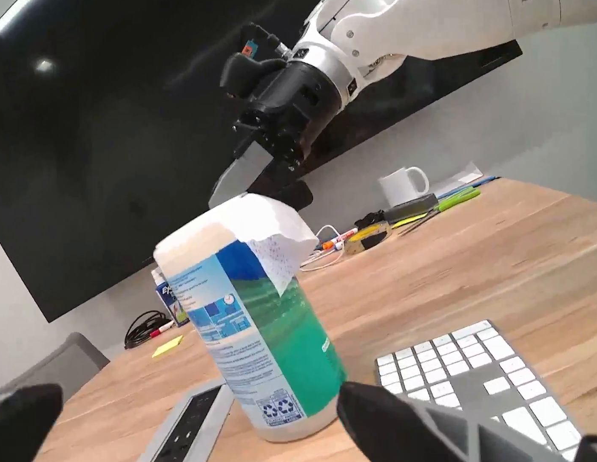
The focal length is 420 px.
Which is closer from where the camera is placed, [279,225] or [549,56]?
[279,225]

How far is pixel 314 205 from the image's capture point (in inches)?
51.15

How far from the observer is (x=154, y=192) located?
1187mm

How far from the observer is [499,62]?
3.484ft

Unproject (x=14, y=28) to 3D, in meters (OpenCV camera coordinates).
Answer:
(-0.866, -0.670, 1.135)

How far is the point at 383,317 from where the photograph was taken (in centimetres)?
54.2

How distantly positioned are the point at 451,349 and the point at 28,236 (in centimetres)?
136.9

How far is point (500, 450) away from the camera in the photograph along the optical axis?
76 millimetres

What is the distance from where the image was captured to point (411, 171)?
3.797 ft

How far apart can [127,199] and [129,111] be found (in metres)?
0.256

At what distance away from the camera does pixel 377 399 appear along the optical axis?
97mm

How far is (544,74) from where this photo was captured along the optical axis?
46.73 inches

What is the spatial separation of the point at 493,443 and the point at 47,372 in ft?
4.103

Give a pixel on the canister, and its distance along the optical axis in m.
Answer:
(262, 333), 0.339 m

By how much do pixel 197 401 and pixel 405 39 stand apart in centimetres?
50.0

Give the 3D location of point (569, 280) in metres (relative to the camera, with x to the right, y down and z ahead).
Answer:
(0.258, 0.043, 0.403)

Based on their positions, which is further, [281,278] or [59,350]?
[59,350]

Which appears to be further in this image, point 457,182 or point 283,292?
point 457,182
